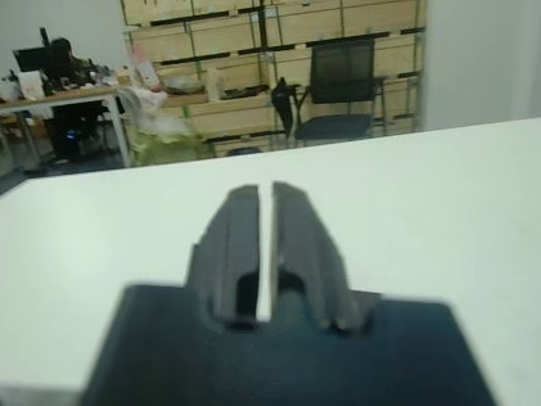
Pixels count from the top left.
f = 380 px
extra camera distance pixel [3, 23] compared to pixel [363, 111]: 5 feet
